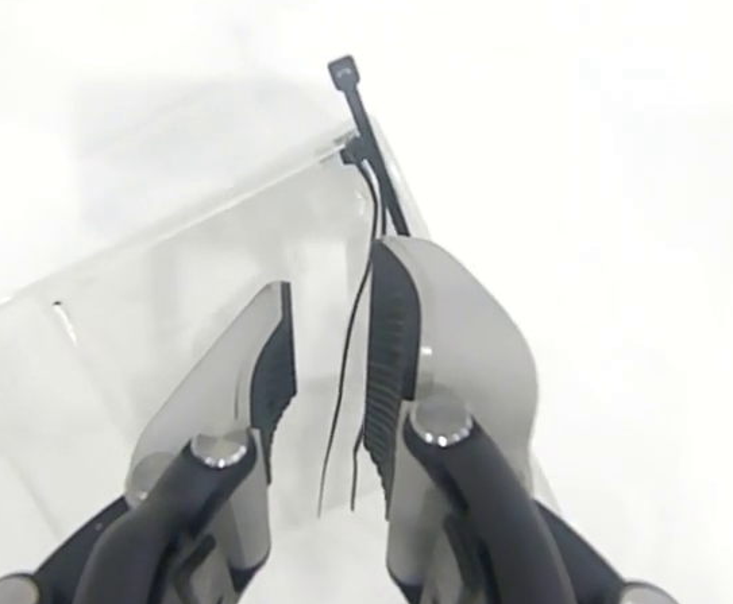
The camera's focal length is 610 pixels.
### Point 135,351 — depth in inches?
6.0

### How far into the scene is point 339,108, counting from the camera in inches?
5.6

### Determine the distance from point 135,351 to point 597,405. Report lengths in inches.
4.8

